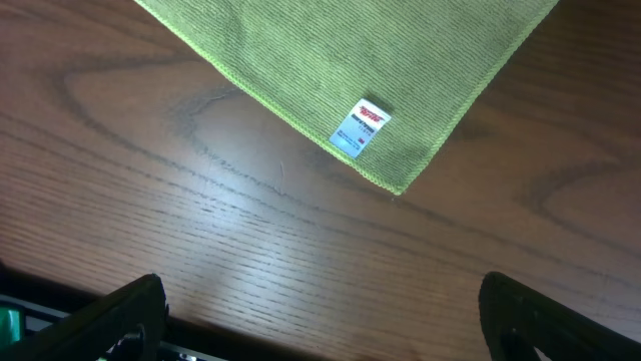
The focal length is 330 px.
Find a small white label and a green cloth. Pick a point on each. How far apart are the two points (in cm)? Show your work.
Small white label: pixel (366, 119), depth ≈ 20.4 cm
Green cloth: pixel (314, 54), depth ≈ 19.9 cm
Difference in the image plane ≈ 5.1 cm
Depth difference = 20.4 − 19.9 = 0.5 cm
Distance = √(difference in the image plane² + depth difference²) = √(5.1² + 0.5²) = 5.1 cm
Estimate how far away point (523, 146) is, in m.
0.202
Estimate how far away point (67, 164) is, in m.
0.238
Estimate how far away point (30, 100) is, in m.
0.229
